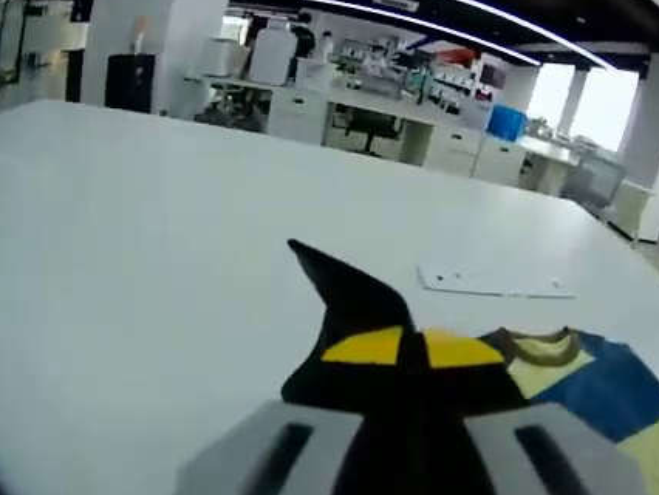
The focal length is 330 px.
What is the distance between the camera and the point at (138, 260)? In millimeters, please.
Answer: About 383 mm.
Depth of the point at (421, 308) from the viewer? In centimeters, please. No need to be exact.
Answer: About 41 cm.
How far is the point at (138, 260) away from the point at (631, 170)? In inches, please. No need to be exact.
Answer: About 196 in.
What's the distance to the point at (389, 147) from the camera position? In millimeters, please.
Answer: About 3529 mm.
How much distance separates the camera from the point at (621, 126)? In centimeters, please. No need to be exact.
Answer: About 347 cm.
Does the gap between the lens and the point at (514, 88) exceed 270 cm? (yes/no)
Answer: Yes.
